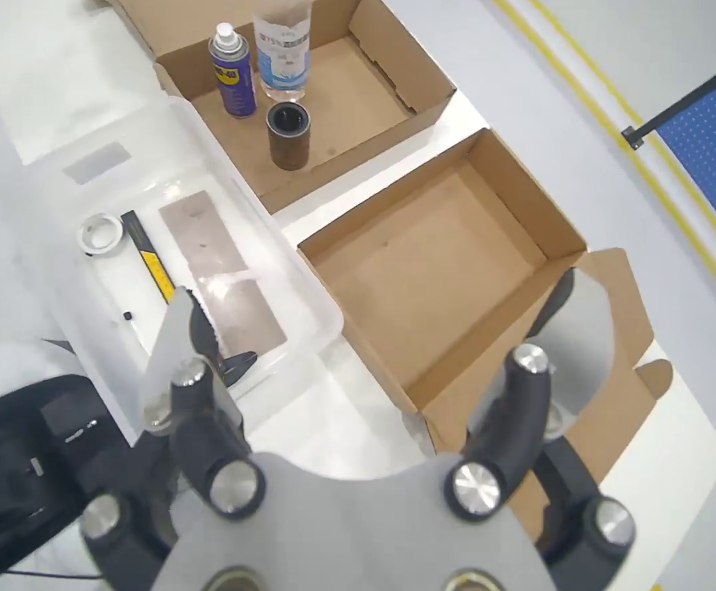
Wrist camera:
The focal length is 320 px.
How far back from the lens is the spot at (369, 433)? (in meters)
Answer: 0.376 metres
How far is the spot at (92, 395) from where the picture was taken? (in meters)
Answer: 0.729 metres
Is the camera more than 0.7 metres away from the spot at (578, 170)?
Answer: yes
How far into the scene is the spot at (317, 348), counting from the camera? (in meters)
Answer: 0.288 metres
quick check: the spot at (308, 144) or the spot at (626, 522) closer to cam?
Answer: the spot at (626, 522)
